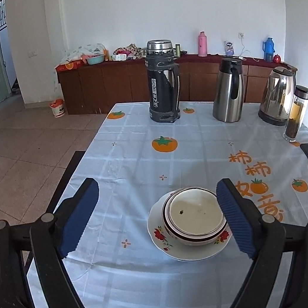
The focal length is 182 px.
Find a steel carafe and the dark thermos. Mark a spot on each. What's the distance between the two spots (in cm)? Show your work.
Steel carafe: at (229, 90), depth ≈ 66.9 cm
Dark thermos: at (162, 81), depth ≈ 67.6 cm
Difference in the image plane ≈ 26.7 cm
Depth difference = 67.6 - 66.9 = 0.7 cm
Straight-line distance = √(difference in the image plane² + depth difference²) = √(26.7² + 0.7²) = 26.7 cm
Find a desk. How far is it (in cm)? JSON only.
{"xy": [184, 162], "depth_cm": 55.3}
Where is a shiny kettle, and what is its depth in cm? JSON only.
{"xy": [278, 96], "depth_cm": 65.6}
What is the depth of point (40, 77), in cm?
301.7
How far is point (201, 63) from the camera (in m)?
2.208
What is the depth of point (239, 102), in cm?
70.6
